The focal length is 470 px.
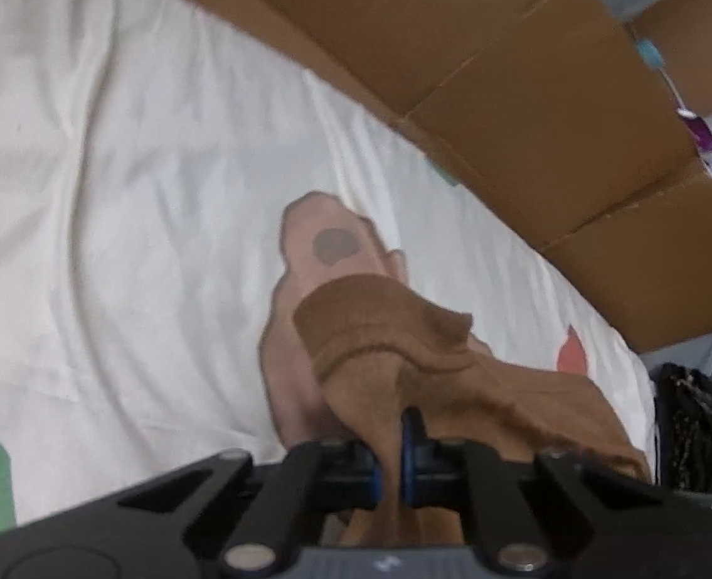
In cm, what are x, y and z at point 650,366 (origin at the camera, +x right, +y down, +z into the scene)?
(41.3, 10.7, 54.3)

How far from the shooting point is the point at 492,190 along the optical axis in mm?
441

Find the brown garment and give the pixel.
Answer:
[392, 326]

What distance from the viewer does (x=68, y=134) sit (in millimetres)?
171

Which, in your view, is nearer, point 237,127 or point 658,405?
point 237,127

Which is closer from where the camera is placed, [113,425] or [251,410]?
[113,425]

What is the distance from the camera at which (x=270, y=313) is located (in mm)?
216

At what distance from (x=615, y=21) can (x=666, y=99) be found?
0.289 ft

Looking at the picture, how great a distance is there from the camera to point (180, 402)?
17.0cm

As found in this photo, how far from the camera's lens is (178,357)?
17.7cm

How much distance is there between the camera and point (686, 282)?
0.42m

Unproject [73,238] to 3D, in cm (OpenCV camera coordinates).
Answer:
(-11.7, -2.1, 16.2)

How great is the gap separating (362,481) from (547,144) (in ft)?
1.29

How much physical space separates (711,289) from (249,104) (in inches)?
19.90

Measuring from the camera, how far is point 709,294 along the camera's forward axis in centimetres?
41.5

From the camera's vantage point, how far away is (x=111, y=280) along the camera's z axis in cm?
16.9

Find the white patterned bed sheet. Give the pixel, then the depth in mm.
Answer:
(110, 182), 183 mm

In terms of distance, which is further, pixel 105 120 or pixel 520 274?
pixel 520 274

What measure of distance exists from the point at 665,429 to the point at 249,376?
510 mm

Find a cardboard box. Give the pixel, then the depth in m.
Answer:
(486, 56), 0.354 m
